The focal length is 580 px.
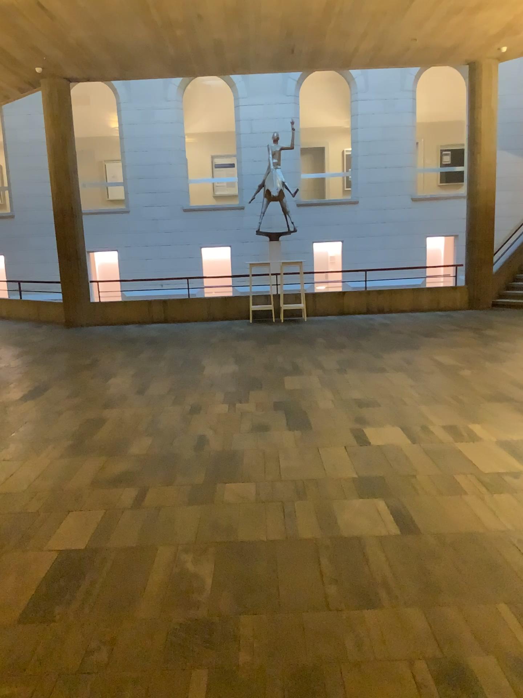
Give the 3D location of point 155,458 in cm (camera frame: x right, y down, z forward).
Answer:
(-77, 86, 425)

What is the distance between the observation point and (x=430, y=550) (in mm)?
2867

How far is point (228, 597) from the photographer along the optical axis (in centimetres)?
256

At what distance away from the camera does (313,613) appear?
243 cm

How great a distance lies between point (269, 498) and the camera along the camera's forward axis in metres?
3.53

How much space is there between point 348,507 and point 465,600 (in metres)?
0.97

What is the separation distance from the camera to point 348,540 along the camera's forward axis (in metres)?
3.00

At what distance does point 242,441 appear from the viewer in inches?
179

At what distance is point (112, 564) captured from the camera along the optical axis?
112 inches

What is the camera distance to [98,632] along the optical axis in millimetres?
2355

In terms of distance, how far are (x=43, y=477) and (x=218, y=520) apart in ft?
4.63

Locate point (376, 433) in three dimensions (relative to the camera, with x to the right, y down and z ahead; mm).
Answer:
(916, 730, 4582)

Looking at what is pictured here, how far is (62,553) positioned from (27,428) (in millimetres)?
2232

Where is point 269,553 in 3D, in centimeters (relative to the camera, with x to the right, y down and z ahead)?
(5, 106, 290)

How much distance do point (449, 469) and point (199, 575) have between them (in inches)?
75.6

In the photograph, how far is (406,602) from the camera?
247cm
